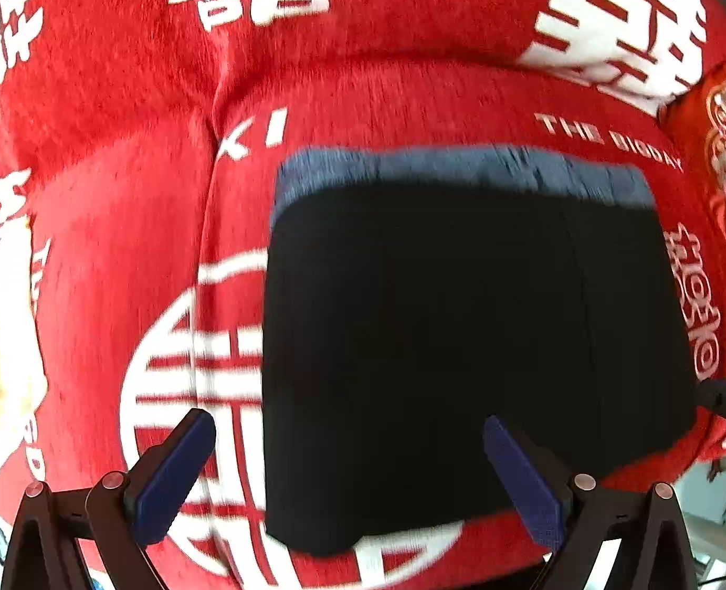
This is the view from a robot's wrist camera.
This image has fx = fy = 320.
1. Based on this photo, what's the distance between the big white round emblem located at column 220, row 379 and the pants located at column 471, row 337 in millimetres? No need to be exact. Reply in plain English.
I get 177 millimeters.
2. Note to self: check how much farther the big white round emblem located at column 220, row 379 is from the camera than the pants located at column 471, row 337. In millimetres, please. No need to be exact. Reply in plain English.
Roughly 82 millimeters farther from the camera.
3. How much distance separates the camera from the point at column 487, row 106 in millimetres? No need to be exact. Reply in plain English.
Around 264 millimeters.
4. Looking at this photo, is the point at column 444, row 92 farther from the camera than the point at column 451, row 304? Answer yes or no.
yes
